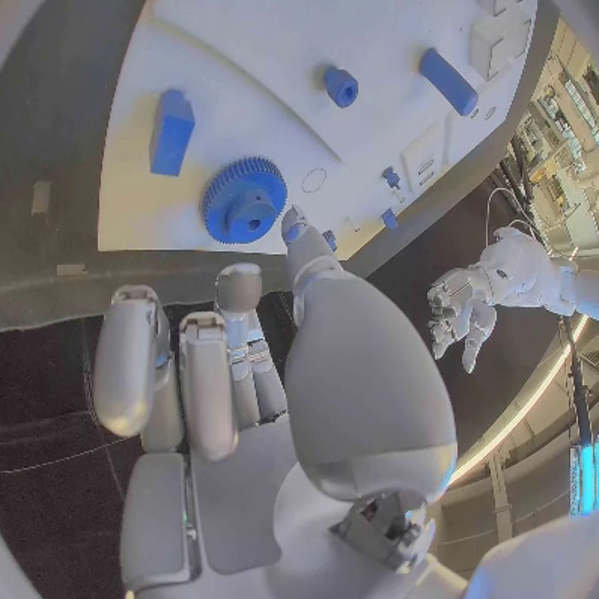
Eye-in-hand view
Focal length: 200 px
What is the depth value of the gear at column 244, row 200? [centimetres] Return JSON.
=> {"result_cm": 11.3}
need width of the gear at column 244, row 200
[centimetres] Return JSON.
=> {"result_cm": 5.6}
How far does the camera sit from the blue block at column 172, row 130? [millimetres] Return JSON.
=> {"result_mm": 53}
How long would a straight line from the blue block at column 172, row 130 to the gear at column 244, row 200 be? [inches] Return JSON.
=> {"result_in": 2.4}
